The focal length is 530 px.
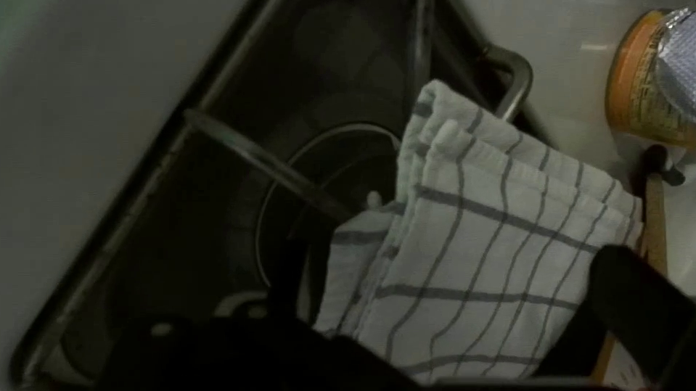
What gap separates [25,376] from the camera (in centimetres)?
17.3

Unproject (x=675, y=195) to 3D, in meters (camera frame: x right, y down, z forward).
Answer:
(0.307, 0.000, 0.498)

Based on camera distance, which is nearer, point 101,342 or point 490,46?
point 101,342

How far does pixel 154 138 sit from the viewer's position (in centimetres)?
17.6

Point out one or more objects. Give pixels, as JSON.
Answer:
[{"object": "metal burner grate", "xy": [262, 165]}]

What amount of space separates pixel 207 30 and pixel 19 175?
71 millimetres

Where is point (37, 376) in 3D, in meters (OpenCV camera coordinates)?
(-0.104, 0.061, 0.178)

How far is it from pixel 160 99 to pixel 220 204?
0.053 meters

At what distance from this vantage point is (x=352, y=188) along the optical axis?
0.252 meters

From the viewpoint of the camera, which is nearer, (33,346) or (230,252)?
(33,346)

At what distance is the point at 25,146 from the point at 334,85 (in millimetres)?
121

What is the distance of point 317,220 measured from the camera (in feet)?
0.785

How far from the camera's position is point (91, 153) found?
163 millimetres

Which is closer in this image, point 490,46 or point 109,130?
point 109,130

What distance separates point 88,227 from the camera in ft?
0.564

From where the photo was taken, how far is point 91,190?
168 mm

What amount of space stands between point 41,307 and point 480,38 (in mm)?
213

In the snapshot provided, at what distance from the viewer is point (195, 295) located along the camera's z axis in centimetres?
21.7
